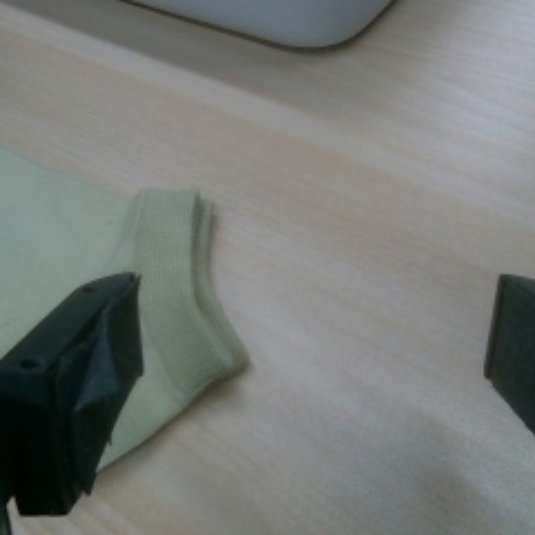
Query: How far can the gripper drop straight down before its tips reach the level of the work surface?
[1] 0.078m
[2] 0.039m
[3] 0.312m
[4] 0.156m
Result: [2]
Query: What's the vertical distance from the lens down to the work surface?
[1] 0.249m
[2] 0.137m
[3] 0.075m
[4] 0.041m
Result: [2]
